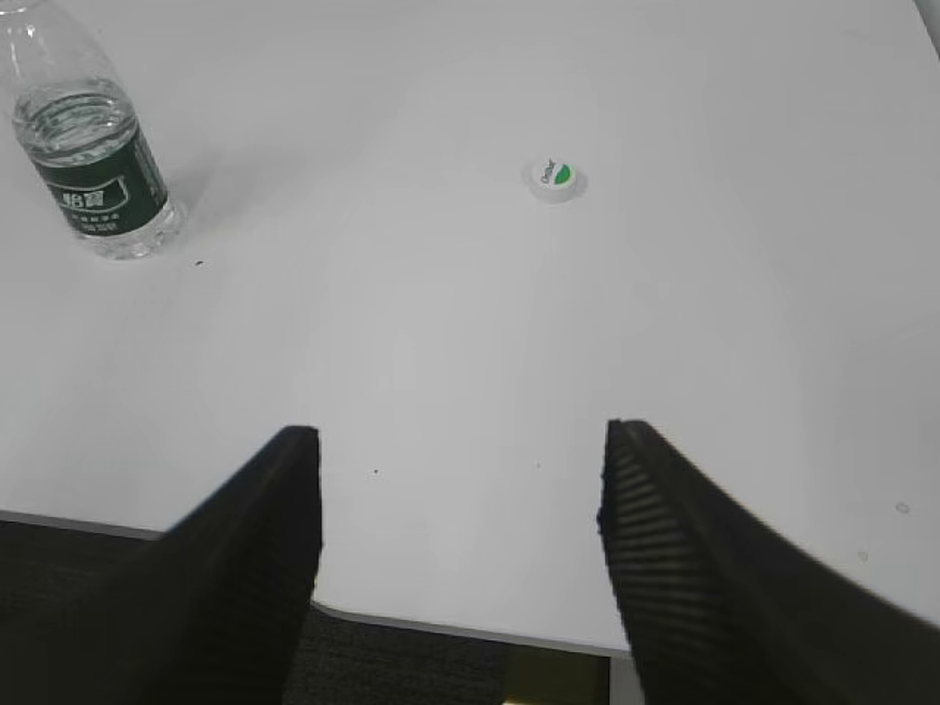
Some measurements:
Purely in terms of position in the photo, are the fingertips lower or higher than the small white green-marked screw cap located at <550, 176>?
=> lower
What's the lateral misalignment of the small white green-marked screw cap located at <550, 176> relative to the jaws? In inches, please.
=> right 2.5 in
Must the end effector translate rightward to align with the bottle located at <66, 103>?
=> no
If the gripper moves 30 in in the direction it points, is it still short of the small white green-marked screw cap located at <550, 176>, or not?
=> no
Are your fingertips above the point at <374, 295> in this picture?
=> no
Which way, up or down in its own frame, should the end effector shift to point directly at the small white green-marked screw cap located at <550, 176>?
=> down
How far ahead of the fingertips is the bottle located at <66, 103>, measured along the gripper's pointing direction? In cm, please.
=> approximately 27.4 cm
